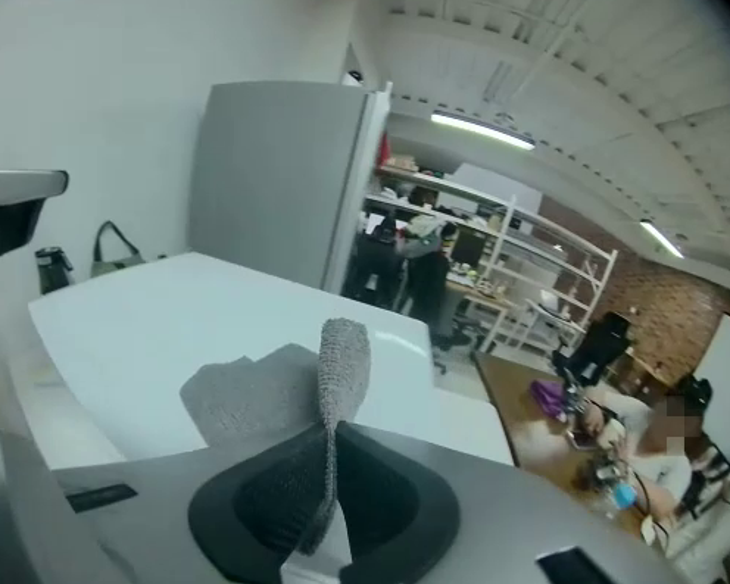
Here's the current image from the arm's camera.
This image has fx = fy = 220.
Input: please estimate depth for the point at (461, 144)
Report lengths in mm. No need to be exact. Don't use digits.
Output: Three thousand one hundred eighty-six millimetres.
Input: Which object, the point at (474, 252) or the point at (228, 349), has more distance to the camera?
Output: The point at (474, 252).
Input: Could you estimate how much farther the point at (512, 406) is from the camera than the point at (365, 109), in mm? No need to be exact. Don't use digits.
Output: One hundred twenty-five millimetres.
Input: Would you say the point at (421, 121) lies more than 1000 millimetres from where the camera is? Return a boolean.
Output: True
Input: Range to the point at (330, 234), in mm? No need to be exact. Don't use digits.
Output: Six hundred forty-eight millimetres.
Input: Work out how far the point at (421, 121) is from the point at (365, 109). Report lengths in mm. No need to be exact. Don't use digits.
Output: Three thousand four hundred ninety-five millimetres.
